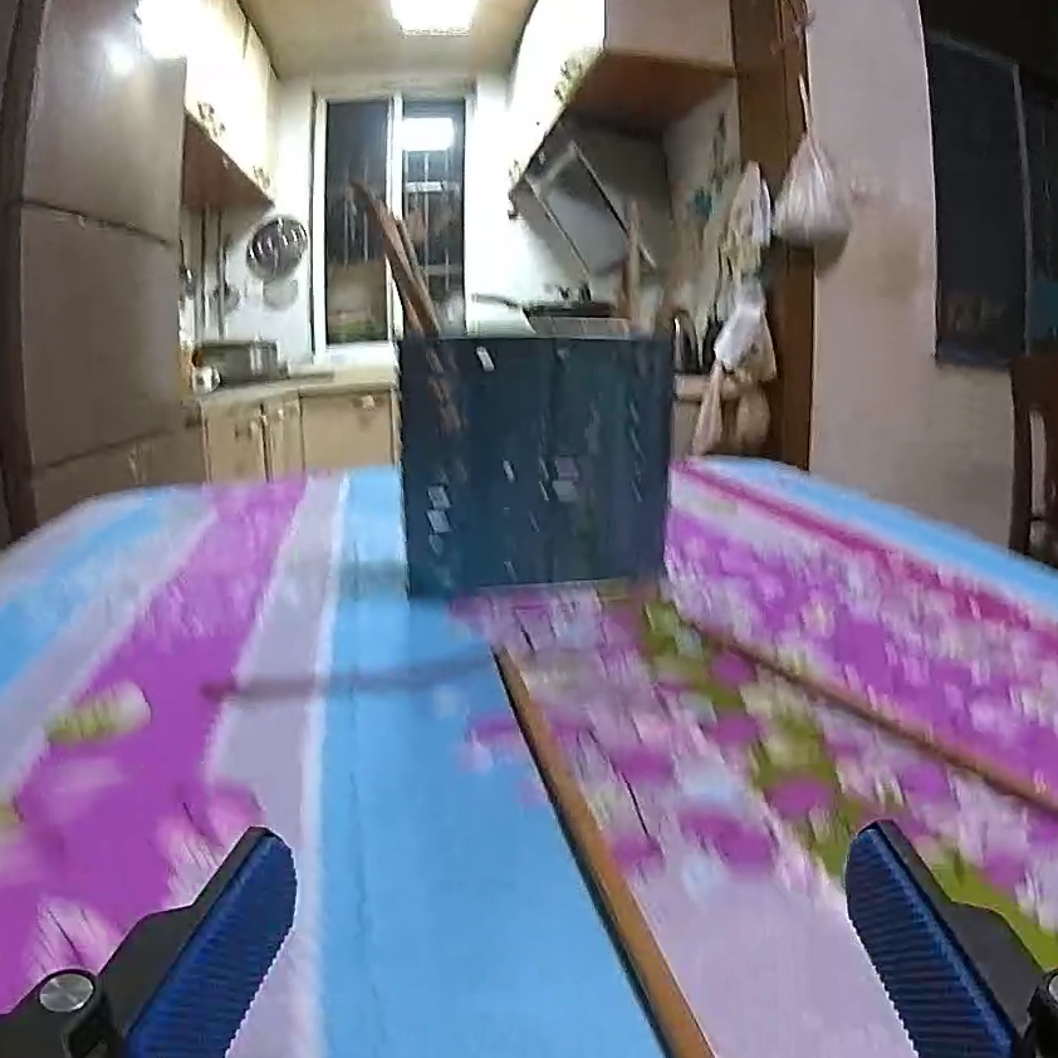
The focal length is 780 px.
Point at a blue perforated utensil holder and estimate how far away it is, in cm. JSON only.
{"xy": [539, 463], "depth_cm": 38.3}
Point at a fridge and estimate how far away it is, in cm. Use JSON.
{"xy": [68, 236], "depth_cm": 78.9}
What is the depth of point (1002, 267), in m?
1.708
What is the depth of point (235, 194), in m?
2.722
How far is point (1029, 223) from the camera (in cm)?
169.6
